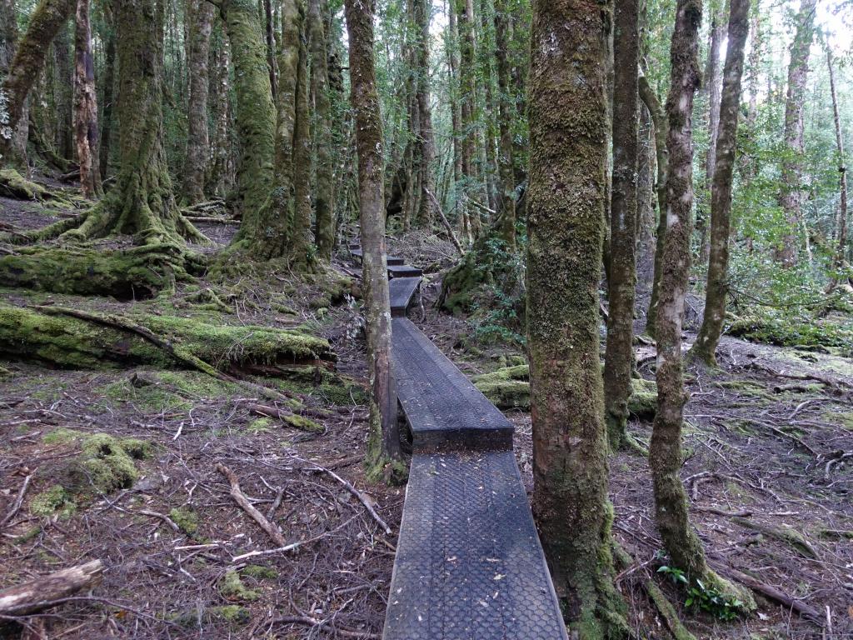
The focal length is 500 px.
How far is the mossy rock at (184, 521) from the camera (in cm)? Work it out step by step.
Edges: (170, 518), (198, 518)
True span ≈ 18.3 cm
Span in the image = 198 − 170 = 28 px
Distance from the camera = focal length × true span ÷ span in the image = 500 × 18.3 ÷ 28 = 326.8 cm
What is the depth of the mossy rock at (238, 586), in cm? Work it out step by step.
Edges: (226, 570), (255, 600)
True span ≈ 22.6 cm
Span in the image = √((255 − 226)² + (600 − 570)²) = 42 px
Distance from the camera = focal length × true span ÷ span in the image = 500 × 22.6 ÷ 42 = 269.0 cm
